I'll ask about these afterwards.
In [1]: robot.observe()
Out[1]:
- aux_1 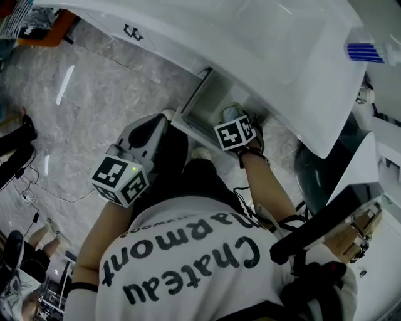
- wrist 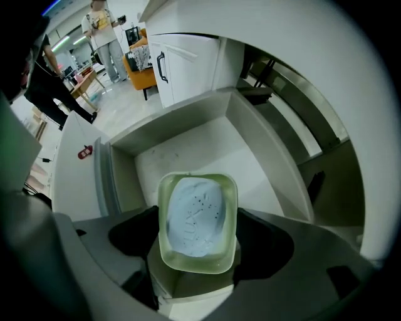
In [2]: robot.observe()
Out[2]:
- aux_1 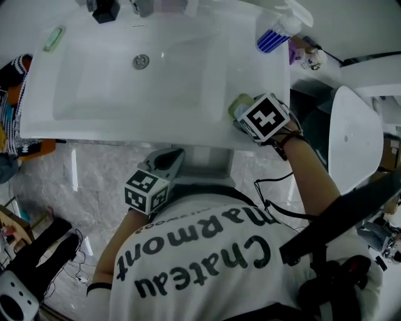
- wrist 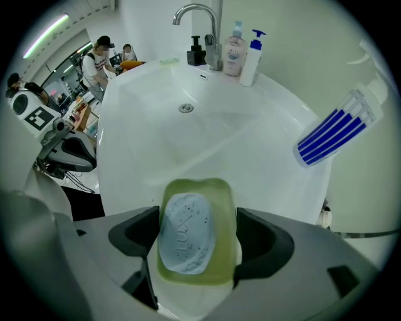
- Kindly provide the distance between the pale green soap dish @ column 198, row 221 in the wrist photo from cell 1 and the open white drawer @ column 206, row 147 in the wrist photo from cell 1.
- 0.119 metres
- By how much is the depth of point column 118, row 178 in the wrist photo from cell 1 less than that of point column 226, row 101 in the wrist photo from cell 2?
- 0.186 metres
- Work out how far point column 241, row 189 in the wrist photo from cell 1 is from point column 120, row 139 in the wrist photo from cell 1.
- 0.200 metres
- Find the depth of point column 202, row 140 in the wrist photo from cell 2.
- 0.313 metres
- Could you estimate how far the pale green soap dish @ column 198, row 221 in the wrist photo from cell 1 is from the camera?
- 0.071 metres
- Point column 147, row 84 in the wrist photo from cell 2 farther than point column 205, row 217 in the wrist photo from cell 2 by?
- 0.319 metres
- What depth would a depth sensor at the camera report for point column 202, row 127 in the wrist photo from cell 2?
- 0.338 metres
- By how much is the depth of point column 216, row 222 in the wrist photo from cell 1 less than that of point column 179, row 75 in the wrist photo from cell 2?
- 0.322 metres
